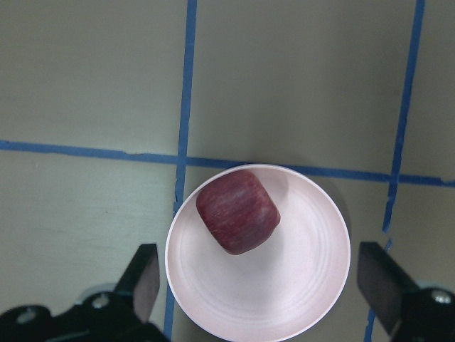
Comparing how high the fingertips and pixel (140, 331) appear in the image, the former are higher.
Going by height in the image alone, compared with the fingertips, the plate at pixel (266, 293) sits lower.
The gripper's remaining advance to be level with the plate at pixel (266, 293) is 198 millimetres.
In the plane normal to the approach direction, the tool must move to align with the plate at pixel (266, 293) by 22 millimetres to the right and 148 millimetres down.
